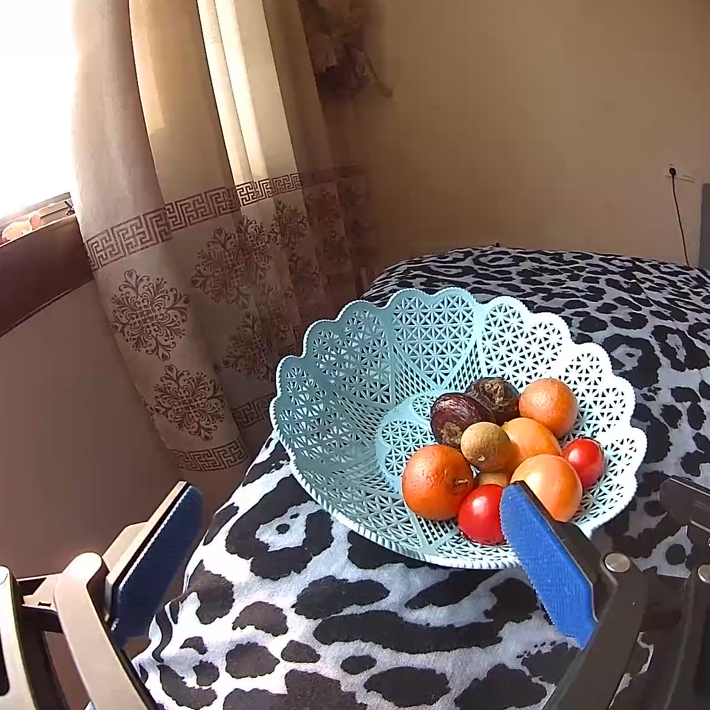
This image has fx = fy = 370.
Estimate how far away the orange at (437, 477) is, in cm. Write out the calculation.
Physical size ≈ 3.8 cm
Opposite edges: (416, 513), (455, 449)
Size in the image = √((455 - 416)² + (513 - 449)²) = 75 px
Distance = focal length × physical size / size in the image = 370 × 3.8 / 75 = 18.7 cm
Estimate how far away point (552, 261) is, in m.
0.469
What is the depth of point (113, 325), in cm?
50.4
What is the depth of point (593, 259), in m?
0.457
